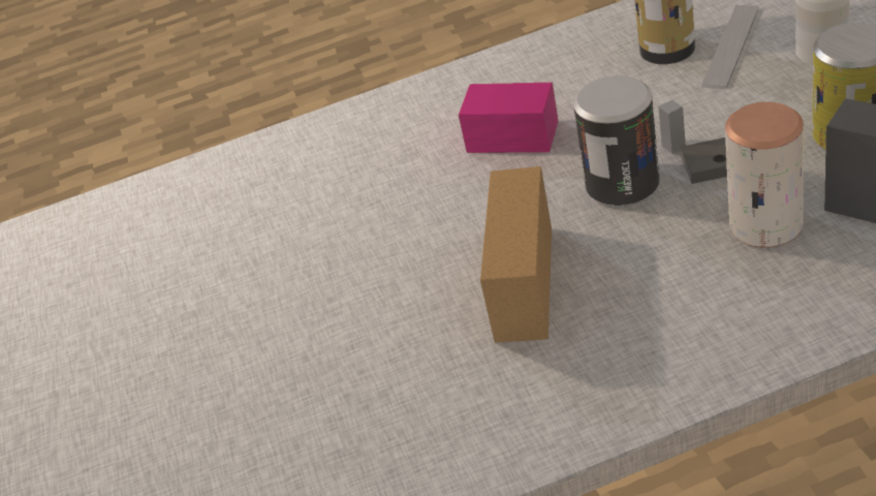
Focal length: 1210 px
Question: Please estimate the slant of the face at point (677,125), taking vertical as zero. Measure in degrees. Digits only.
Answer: 0

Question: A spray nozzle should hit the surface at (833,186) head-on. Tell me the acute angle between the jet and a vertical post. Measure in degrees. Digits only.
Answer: 90

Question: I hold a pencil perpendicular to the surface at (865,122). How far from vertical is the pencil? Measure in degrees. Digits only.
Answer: 0

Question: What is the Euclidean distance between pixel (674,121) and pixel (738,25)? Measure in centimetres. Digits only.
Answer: 23.6

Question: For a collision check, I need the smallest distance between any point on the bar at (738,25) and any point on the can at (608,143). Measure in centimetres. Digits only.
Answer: 14.2

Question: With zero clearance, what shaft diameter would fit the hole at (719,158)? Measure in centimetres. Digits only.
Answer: 1.3

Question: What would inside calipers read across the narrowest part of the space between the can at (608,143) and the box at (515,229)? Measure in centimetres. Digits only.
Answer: 5.3

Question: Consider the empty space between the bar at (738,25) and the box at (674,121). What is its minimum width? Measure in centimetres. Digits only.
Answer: 9.5

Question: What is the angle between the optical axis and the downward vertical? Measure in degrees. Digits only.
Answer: 50

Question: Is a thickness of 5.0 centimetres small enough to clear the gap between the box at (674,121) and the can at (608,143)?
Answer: no

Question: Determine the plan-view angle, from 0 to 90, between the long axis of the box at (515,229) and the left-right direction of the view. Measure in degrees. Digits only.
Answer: 85

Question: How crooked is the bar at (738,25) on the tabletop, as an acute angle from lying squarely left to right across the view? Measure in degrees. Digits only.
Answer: 67

